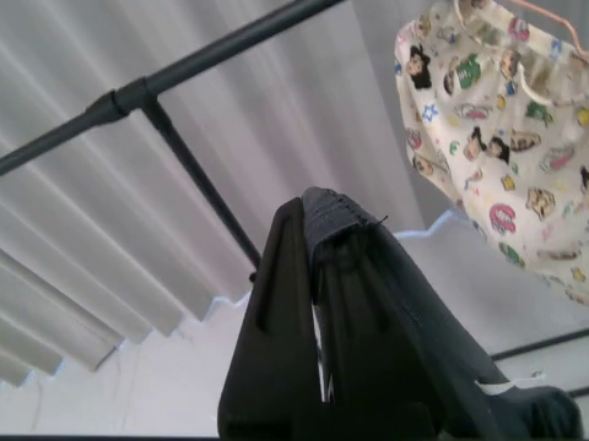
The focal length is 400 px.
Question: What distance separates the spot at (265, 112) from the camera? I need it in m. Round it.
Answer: 1.16 m

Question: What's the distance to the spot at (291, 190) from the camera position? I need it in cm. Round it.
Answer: 134 cm

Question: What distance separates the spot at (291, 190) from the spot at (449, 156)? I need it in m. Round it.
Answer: 0.73 m

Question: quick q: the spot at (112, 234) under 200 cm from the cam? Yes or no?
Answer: yes

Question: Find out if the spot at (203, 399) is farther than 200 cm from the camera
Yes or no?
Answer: no

